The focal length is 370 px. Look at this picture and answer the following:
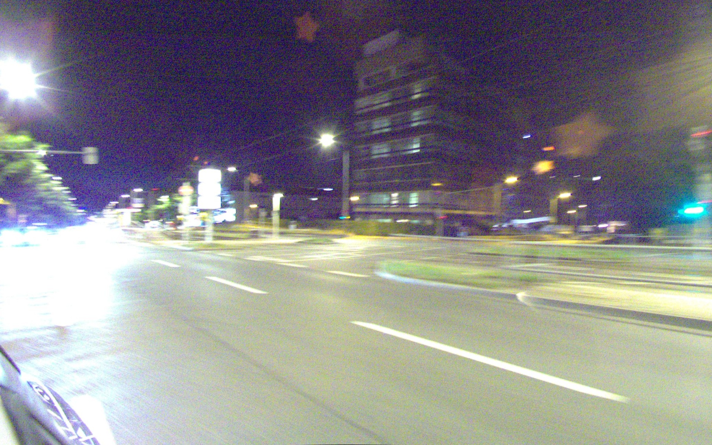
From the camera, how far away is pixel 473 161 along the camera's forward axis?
58490mm

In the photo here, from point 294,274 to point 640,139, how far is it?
3179 centimetres

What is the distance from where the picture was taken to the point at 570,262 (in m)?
13.8

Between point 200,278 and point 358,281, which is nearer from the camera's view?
point 358,281

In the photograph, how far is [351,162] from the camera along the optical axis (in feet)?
207

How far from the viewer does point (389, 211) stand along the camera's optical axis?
186ft

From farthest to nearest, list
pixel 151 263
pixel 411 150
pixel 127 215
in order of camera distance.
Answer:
pixel 411 150
pixel 127 215
pixel 151 263

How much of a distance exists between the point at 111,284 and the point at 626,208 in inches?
1588

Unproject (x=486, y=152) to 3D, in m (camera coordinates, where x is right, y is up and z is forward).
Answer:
(22.53, 11.04, 61.14)

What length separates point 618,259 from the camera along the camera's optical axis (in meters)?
13.4

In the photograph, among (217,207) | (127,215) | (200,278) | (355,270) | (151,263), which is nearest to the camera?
(200,278)

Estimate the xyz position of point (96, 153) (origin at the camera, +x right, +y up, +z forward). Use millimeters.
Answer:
(-16079, 4162, 23400)

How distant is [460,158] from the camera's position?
56.0 m

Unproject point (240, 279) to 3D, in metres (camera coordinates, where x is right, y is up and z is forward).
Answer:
(-2.83, -1.44, 9.47)

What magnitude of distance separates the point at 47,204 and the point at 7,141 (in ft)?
121

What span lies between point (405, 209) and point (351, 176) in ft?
42.0

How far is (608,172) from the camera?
36026 millimetres

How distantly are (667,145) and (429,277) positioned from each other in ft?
96.0

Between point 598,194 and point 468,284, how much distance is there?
122 feet

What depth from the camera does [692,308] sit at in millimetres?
5427

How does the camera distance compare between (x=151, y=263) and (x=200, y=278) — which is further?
(x=151, y=263)

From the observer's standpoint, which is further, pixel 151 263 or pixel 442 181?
pixel 442 181

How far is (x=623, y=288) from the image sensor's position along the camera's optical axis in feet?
24.9
